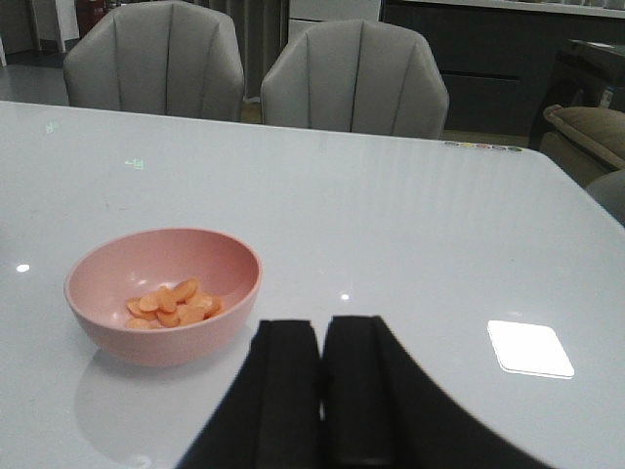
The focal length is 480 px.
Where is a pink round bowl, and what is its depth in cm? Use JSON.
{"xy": [97, 322], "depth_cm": 29.8}
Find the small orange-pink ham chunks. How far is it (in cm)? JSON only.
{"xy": [172, 304], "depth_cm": 39.3}
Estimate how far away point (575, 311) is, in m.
0.446
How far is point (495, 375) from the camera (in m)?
0.363
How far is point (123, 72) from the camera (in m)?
1.321
